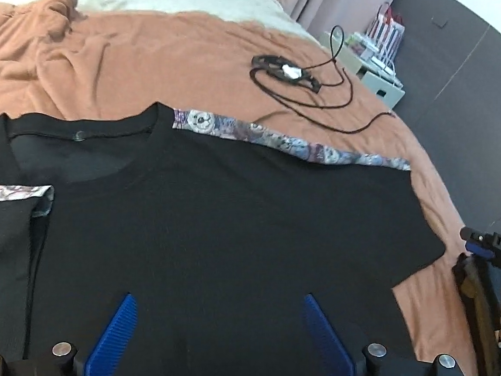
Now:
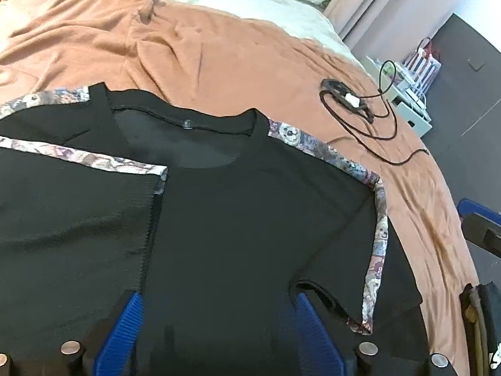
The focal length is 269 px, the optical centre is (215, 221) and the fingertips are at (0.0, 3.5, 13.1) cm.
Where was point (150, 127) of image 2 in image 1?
[40, 148]
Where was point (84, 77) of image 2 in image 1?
out of view
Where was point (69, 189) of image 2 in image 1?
out of view
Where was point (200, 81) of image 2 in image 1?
[98, 88]
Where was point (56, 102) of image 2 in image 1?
out of view
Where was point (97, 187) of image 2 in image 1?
out of view
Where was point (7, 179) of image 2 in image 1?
out of view
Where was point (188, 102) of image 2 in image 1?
[83, 112]
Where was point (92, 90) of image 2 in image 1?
out of view
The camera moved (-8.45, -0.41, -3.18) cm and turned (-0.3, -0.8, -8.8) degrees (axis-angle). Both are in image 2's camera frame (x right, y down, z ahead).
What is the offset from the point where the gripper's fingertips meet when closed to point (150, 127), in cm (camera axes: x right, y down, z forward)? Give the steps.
Match in image 1: (40, 148)
Lens distortion: too large to triangulate
Estimated depth ≈ 23.5 cm
Right of the camera ≈ -6.1 cm
Down from the camera ≈ -8.7 cm
Offset = (right, down, depth) − fingertips = (-6.1, -8.7, 23.5) − (0.0, 3.5, 13.1) = (-6.1, -12.2, 10.4) cm
If I closed now, would that point be between the fingertips? no
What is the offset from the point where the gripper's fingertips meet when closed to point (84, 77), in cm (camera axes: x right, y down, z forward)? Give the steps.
Match in image 1: out of view, so can't triangulate
Estimated depth ≈ 23.9 cm
Right of the camera ≈ -14.4 cm
Down from the camera ≈ -15.8 cm
Offset = (right, down, depth) − fingertips = (-14.4, -15.8, 23.9) − (0.0, 3.5, 13.1) = (-14.4, -19.3, 10.8) cm
If I closed now, would that point be between the fingertips? no
